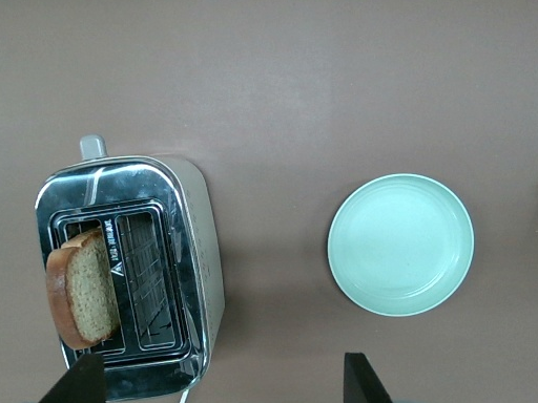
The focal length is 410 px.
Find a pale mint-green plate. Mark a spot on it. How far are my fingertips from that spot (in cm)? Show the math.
Where the fingertips would meet: pixel (225, 361), depth ≈ 16.4 cm
Pale mint-green plate: pixel (400, 240), depth ≈ 56.7 cm
Forward = object depth - fingertip depth = 56.7 - 16.4 = 40.3 cm
Right of the fingertips ≈ 21.9 cm
Down from the fingertips ≈ -1.6 cm
Distance = sqrt(forward^2 + right^2 + down^2) = sqrt(40.3^2 + 21.9^2 + (-1.6)^2) = 45.9 cm
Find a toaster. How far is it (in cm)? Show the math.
Location: (148, 204)
Opposite edges: (114, 158), (154, 396)
Span in the image = sqrt((154 - 114)^2 + (396 - 158)^2) = 241 px
Actual span ≈ 24.5 cm
Distance = focal length * actual span / span in the image = 410 * 24.5 / 241 = 41.7 cm
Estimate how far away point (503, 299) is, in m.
0.579
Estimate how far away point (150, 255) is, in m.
0.442
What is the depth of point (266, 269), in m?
0.583
